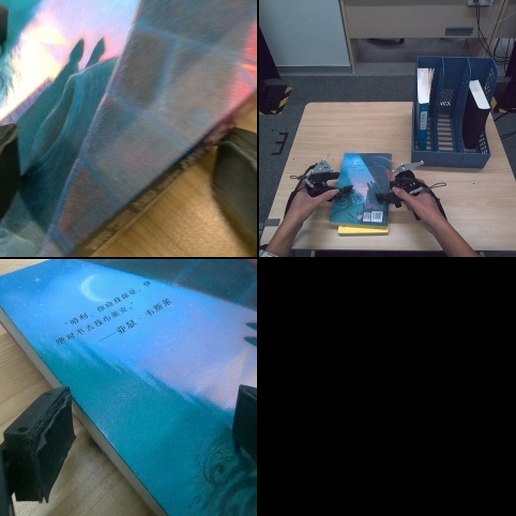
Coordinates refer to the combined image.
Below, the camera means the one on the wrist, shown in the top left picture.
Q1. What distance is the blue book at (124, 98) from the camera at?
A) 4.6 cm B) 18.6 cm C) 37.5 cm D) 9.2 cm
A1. D

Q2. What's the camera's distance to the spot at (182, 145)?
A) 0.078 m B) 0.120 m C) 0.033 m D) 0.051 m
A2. A

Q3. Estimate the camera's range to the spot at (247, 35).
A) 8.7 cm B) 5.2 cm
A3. A

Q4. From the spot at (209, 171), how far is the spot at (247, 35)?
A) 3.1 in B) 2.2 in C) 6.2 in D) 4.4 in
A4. B

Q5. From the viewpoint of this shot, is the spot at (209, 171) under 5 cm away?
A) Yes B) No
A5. B

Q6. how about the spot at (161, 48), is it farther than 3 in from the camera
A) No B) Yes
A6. B

